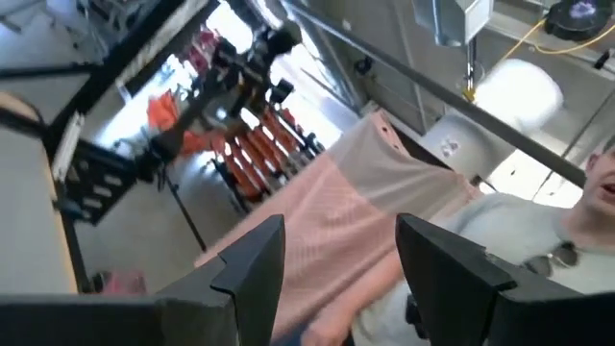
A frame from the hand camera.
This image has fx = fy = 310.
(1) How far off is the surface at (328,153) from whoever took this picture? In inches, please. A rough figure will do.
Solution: 91in
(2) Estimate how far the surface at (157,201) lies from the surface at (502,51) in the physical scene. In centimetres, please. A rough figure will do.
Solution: 314cm
